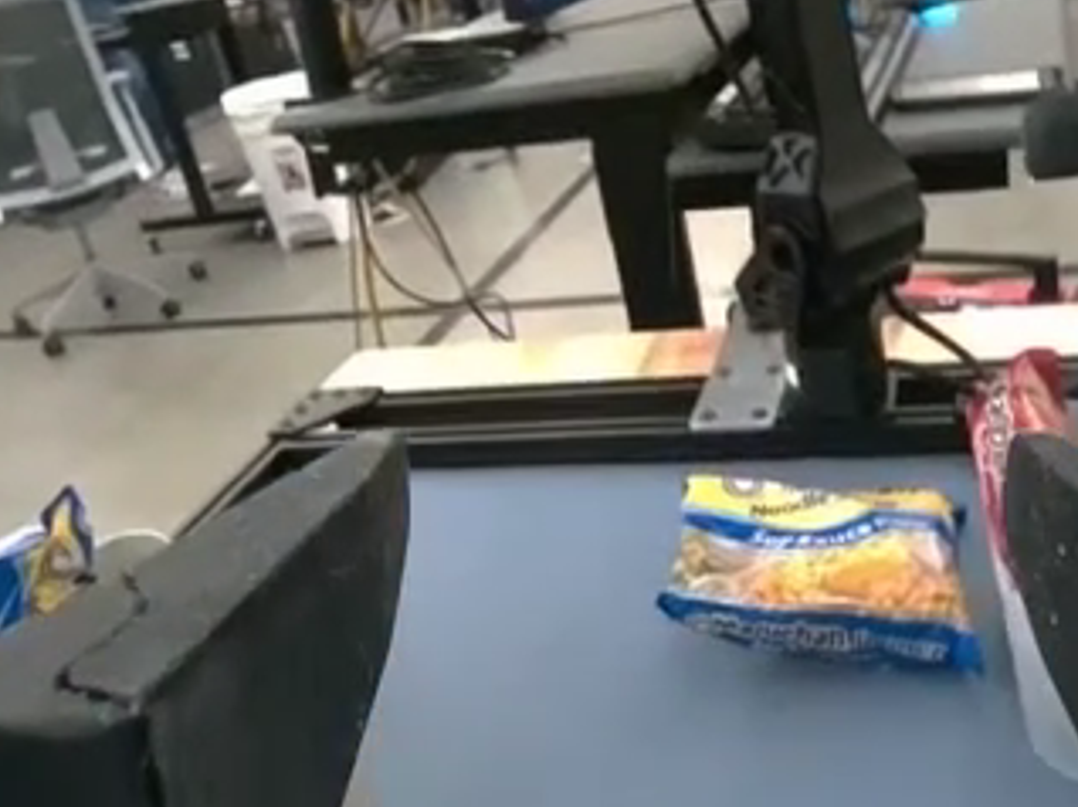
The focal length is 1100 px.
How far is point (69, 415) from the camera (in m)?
3.12
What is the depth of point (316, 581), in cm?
8.1
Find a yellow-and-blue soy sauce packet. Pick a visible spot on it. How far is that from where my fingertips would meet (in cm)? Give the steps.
Where the fingertips would meet: at (711, 480), depth: about 11.0 cm
Yellow-and-blue soy sauce packet: at (815, 567), depth: about 47.0 cm
Ahead = object depth - fingertip depth = 47.0 - 11.0 = 36.0 cm
Right of the fingertips: about 7.8 cm
Down from the fingertips: about 10.1 cm
Total distance = sqrt(ahead^2 + right^2 + down^2) = sqrt(36.0^2 + 7.8^2 + 10.1^2) = 38.2 cm
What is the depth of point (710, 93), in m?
1.06
